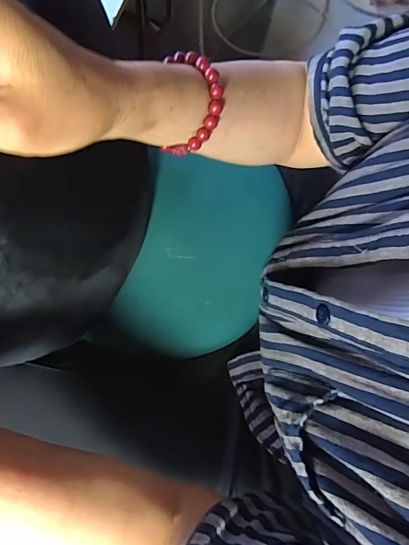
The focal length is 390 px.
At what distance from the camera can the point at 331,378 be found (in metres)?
0.227

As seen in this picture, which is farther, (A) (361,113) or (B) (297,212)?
(B) (297,212)

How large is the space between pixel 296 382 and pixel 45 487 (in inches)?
6.41

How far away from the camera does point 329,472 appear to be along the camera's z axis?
21.2 centimetres

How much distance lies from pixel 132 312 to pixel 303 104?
0.276 meters

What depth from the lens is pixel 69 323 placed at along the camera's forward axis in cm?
40.3

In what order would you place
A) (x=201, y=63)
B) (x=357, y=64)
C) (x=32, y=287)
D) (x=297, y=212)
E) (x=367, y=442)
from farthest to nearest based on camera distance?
(x=297, y=212) → (x=32, y=287) → (x=357, y=64) → (x=201, y=63) → (x=367, y=442)

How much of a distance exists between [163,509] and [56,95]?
265mm

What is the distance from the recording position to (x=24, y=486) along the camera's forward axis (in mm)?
230

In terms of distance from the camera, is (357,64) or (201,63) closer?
(201,63)

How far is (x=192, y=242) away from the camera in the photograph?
1.499 ft

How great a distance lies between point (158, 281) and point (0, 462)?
0.245m

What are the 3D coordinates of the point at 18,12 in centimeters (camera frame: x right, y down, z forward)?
(-7.2, -10.0, 13.8)

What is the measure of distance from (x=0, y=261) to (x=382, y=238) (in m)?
0.241

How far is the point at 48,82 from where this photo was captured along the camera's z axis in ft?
0.496

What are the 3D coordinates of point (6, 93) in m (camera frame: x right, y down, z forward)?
(-0.080, -0.073, 0.148)

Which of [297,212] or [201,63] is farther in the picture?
[297,212]

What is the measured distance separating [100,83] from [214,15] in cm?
114.3

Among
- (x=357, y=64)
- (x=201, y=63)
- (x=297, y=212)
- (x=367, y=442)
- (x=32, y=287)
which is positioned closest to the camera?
(x=367, y=442)

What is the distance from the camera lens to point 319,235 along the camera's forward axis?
284mm

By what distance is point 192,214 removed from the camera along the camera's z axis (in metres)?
0.453

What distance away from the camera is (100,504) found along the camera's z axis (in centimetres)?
25.4

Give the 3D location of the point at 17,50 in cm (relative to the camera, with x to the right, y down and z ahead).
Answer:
(-7.2, -8.6, 14.0)
